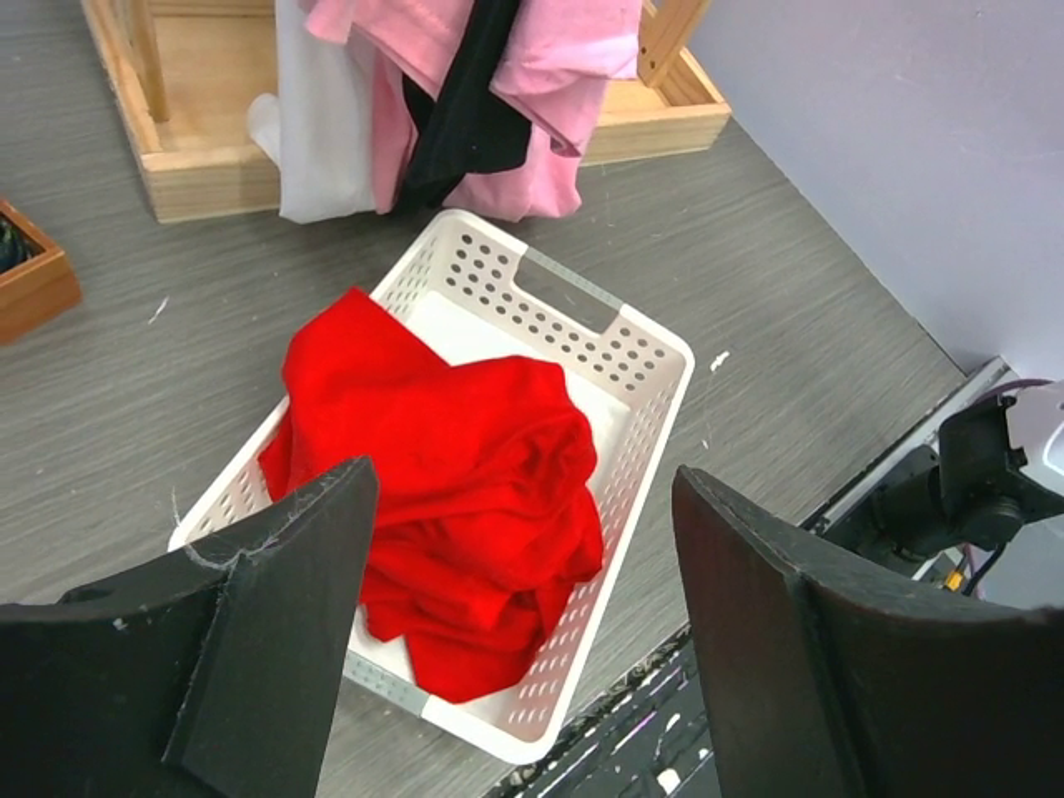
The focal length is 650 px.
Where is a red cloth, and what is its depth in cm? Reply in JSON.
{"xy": [482, 449], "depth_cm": 33.1}
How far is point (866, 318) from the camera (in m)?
0.688
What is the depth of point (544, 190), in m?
0.512
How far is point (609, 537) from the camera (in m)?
0.396
